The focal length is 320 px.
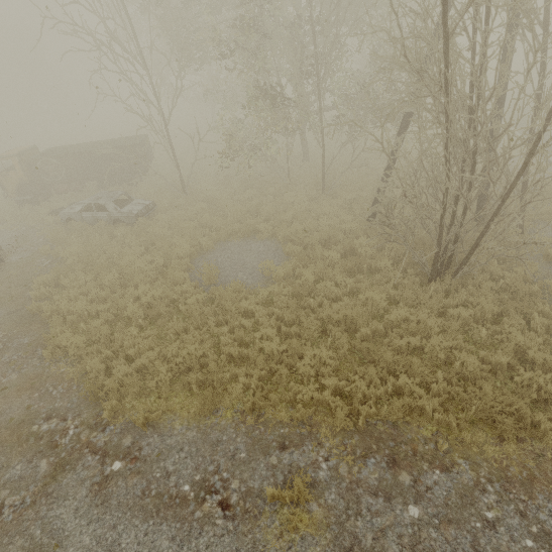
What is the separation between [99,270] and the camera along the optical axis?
34.9ft

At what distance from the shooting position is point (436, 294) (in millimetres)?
8715

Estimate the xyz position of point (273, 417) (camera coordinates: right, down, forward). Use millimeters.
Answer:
(-47, 2737, 6312)

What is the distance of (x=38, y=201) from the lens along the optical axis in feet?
58.2

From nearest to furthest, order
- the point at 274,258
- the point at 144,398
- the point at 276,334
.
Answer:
the point at 144,398
the point at 276,334
the point at 274,258

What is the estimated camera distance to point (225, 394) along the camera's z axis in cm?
679

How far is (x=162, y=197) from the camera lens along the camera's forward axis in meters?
15.7

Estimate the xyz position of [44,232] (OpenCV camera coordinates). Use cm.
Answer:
(-1092, -206, 1492)

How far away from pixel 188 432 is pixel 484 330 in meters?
6.53

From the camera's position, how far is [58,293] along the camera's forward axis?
10640mm

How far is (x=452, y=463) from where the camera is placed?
17.7ft

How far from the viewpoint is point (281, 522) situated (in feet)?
16.2

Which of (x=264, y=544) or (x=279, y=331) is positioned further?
(x=279, y=331)

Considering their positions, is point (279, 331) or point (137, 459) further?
point (279, 331)

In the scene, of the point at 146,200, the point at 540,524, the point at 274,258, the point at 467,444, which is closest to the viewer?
the point at 540,524

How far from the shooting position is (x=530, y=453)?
5.44m

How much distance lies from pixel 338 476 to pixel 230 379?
2.83 meters

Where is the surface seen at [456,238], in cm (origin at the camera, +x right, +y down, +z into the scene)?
(471, -98, 857)

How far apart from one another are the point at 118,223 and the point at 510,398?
15.5 m

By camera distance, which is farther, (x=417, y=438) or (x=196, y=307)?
(x=196, y=307)

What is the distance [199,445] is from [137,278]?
233 inches

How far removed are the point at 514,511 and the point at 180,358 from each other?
20.4 ft

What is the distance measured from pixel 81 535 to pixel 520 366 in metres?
8.26
